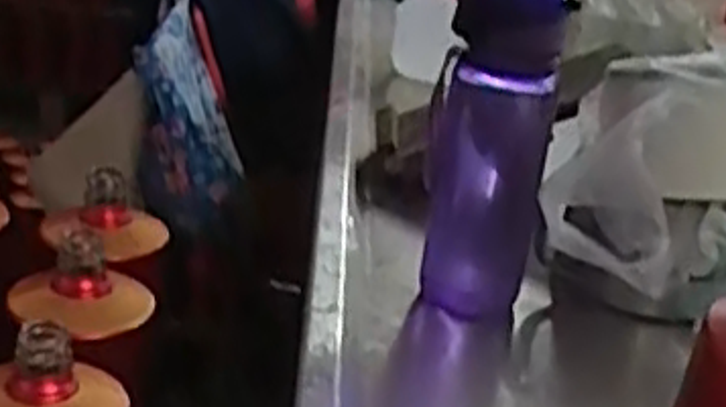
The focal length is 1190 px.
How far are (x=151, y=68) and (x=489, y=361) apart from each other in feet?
2.248

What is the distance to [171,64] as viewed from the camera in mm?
1343

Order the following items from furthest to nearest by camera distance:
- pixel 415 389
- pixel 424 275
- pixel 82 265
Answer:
1. pixel 424 275
2. pixel 415 389
3. pixel 82 265

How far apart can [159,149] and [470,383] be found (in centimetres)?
71.2

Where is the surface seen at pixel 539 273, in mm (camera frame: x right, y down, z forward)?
(129, 51, 870)

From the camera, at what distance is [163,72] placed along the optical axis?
1339 millimetres

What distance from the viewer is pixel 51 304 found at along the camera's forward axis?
0.646m

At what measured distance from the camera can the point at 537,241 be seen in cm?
83.8

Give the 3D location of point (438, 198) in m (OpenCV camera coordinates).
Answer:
(0.050, -0.003, 0.796)

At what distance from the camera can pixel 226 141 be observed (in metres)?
1.435

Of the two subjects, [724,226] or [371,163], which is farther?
[371,163]

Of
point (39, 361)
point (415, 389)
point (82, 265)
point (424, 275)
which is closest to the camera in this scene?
point (39, 361)

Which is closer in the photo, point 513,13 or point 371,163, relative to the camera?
point 513,13

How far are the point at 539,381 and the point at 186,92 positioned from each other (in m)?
0.720

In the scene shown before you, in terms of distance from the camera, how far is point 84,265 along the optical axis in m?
0.656

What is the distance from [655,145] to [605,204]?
5.0 cm

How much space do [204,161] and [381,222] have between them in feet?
1.625

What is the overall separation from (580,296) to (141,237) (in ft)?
1.064

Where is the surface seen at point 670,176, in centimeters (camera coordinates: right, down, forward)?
(20.1, -1.8, 78.1)

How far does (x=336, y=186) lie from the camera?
0.996m

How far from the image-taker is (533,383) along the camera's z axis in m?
0.769

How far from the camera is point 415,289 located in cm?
84.2

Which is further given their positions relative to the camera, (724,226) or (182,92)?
(182,92)
